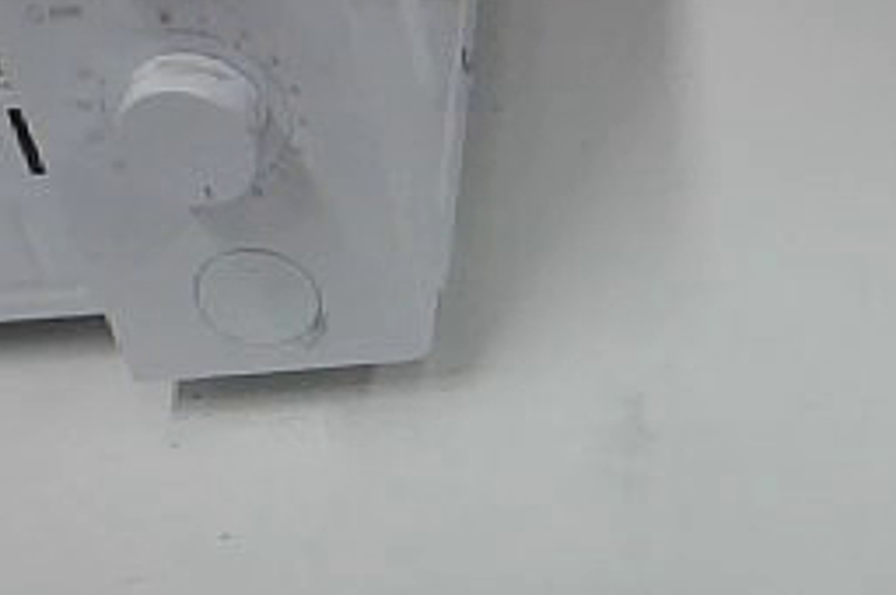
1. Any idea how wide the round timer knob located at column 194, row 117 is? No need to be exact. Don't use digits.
four centimetres
